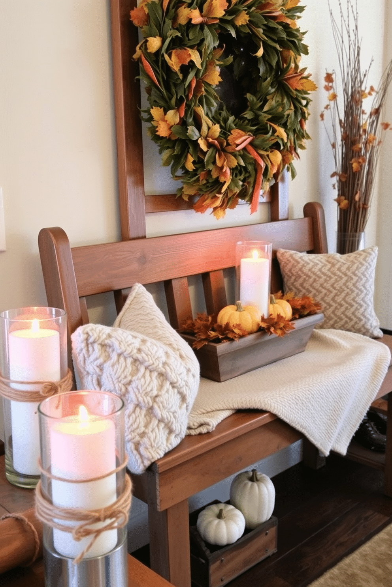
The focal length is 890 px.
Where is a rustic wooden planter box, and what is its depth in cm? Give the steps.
Pixel: (252, 350)
Edge pixels: (200, 365), (323, 319)
Span in pixels = √((323 - 200)² + (365 - 319)²) = 131 px
True span ≈ 39.6 cm
Depth = focal length · true span / span in pixels = 890 · 39.6 / 131 = 269.0 cm
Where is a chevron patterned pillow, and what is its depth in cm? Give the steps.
Pixel: (336, 286)
Edge pixels: (278, 249), (382, 333)
Span in pixels = √((382 - 278)² + (333 - 249)²) = 134 px
True span ≈ 46.8 cm
Depth = focal length · true span / span in pixels = 890 · 46.8 / 134 = 310.8 cm
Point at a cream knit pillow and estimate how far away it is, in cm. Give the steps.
Pixel: (142, 375)
Edge pixels: (132, 287), (164, 452)
Span in pixels = √((164 - 132)² + (452 - 287)²) = 168 px
True span ≈ 42.4 cm
Depth = focal length · true span / span in pixels = 890 · 42.4 / 168 = 224.6 cm
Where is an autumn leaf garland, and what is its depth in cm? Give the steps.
Pixel: (236, 333)
Edge pixels: (180, 331), (320, 307)
Span in pixels = √((320 - 180)² + (331 - 307)²) = 142 px
True span ≈ 43.3 cm
Depth = focal length · true span / span in pixels = 890 · 43.3 / 142 = 271.4 cm
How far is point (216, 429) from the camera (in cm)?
243.9
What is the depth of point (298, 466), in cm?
352.0
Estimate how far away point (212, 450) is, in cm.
241.6
